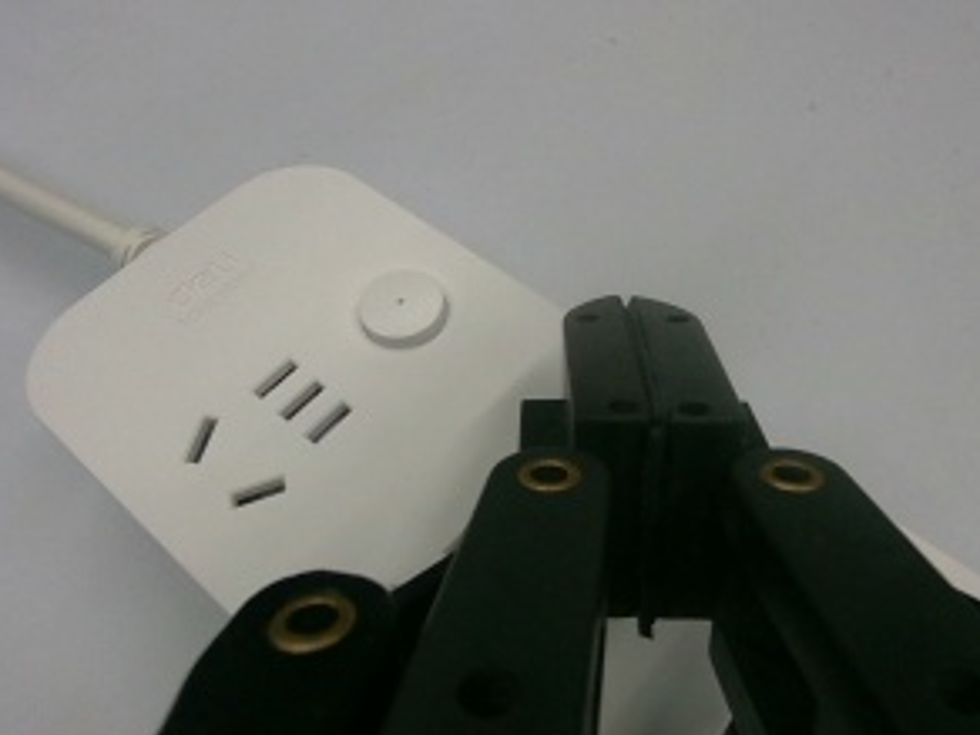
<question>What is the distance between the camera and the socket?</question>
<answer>4.6in</answer>
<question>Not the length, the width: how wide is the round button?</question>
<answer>0.6in</answer>
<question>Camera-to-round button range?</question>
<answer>4.7in</answer>
